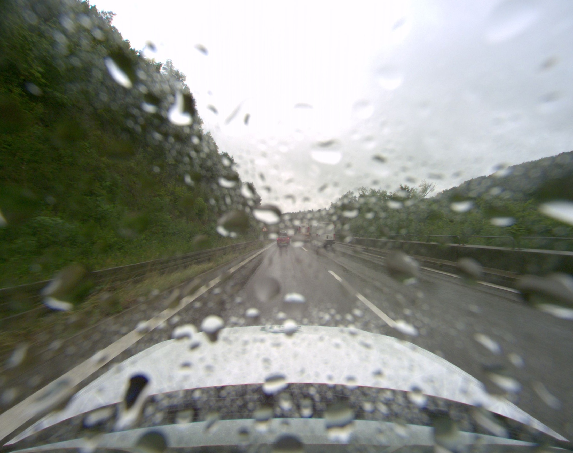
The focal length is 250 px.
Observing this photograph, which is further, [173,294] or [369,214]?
[369,214]

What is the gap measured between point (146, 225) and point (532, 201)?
2110 cm

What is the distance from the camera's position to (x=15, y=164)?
878 cm

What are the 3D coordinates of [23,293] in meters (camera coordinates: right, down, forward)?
(-3.82, 0.95, 3.47)

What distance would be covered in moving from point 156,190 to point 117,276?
15717mm

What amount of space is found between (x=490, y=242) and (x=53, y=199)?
1864 centimetres

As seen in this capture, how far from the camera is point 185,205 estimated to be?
23.7m

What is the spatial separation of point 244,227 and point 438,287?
4370cm

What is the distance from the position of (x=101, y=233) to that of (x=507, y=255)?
574 inches

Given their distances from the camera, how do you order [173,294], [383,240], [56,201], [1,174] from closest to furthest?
[173,294]
[1,174]
[56,201]
[383,240]

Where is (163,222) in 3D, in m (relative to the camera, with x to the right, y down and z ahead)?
(-7.71, -0.22, 15.34)

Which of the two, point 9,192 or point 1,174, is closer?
point 9,192

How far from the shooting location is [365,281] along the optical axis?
769 cm

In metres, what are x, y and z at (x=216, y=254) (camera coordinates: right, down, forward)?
(-3.57, 1.40, 12.40)

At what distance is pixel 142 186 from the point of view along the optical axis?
15.6 meters

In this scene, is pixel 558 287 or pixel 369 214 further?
pixel 369 214

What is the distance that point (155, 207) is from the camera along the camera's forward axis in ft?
51.0

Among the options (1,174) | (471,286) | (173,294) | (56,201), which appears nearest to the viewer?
(173,294)

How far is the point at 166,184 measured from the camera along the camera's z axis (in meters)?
21.7

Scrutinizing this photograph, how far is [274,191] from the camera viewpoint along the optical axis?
4906cm

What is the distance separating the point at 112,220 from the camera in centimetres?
1013

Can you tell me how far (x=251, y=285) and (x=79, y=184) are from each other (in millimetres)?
9064

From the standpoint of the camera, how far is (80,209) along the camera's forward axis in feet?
33.0
